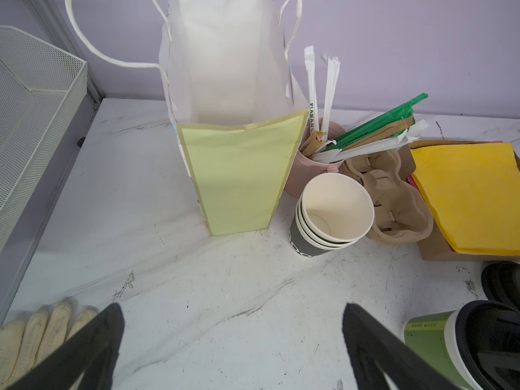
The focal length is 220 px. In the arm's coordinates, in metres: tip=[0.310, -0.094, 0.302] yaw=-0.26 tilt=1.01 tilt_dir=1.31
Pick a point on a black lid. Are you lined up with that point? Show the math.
Black lid: pixel (493, 339)
Spot straight below the gripper: (232, 329)
Error right in the image: about 0.260 m
Error up in the image: about -0.010 m
Image right, in the arm's axes = (cos(yaw), sin(yaw)) = (cos(-0.26), sin(-0.26)) = (0.966, -0.257)
Image up, in the arm's axes = (-sin(yaw), cos(yaw)) = (0.257, 0.966)
Move = error right * image right + error up * image up = 0.260 * (0.966, -0.257) + (-0.010) * (0.257, 0.966) = (0.249, -0.076) m
Target = tip + move = (0.310, -0.094) + (0.249, -0.076) = (0.559, -0.170) m
Distance to move = sqrt(0.249^2 + (-0.076)^2) = 0.260 m
Lined up (within 0.02 m)? 0.260 >= 0.02, so no
